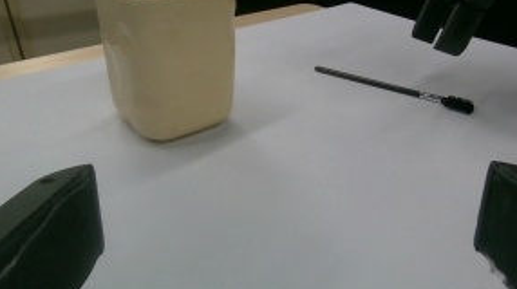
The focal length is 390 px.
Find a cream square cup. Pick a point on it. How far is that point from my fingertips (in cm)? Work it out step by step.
Where the fingertips would meet: pixel (283, 177), depth ≈ 11.4 cm
Cream square cup: pixel (165, 18), depth ≈ 24.7 cm
Forward = object depth − fingertip depth = 24.7 − 11.4 = 13.3 cm
Right of the fingertips ≈ -6.3 cm
Down from the fingertips ≈ -9.1 cm
Total distance = √(forward² + right² + down²) = √(13.3² + (-6.3)² + (-9.1)²) = 17.3 cm
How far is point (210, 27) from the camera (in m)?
0.270
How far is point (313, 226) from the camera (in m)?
0.237
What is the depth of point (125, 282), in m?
0.200
